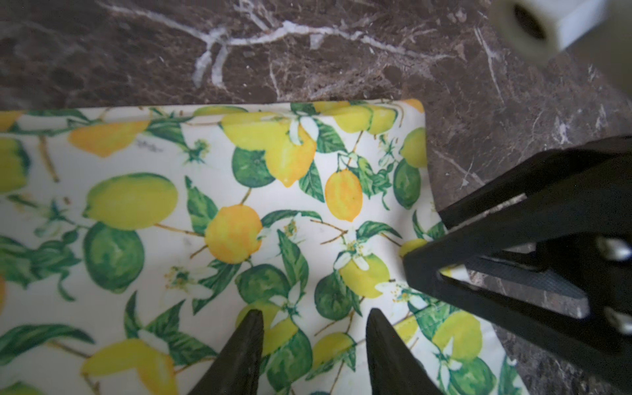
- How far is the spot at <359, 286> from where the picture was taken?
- 10.9 centimetres
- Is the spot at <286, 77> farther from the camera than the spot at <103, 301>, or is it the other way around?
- the spot at <286, 77>
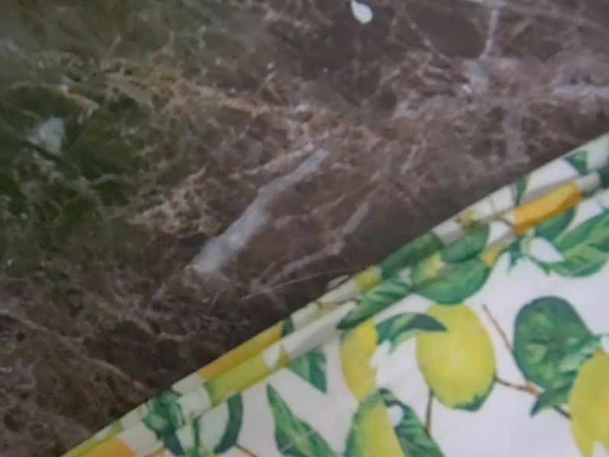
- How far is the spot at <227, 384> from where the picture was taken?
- 10.9 centimetres
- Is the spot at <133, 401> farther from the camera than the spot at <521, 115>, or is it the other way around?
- the spot at <521, 115>
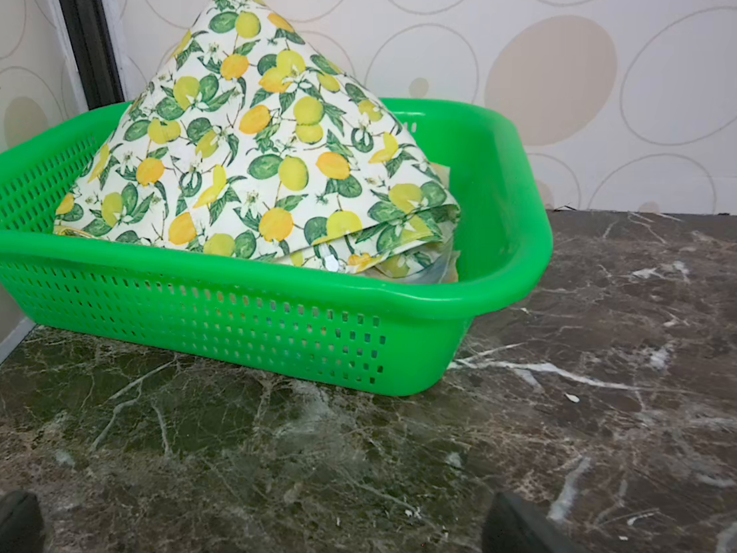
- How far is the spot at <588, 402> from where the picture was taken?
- 28.5 centimetres
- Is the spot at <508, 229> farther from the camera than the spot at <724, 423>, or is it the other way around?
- the spot at <724, 423>
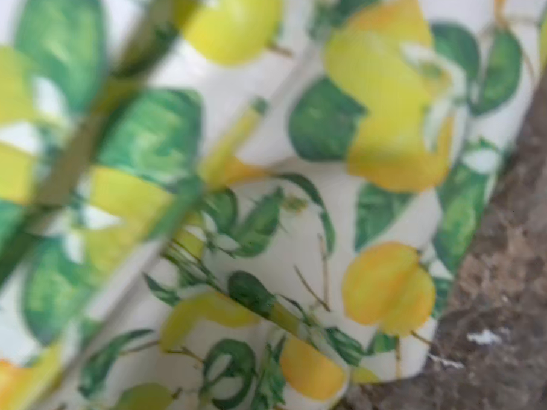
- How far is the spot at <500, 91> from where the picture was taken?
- 10.7 centimetres
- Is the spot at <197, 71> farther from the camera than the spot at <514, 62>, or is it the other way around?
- the spot at <514, 62>
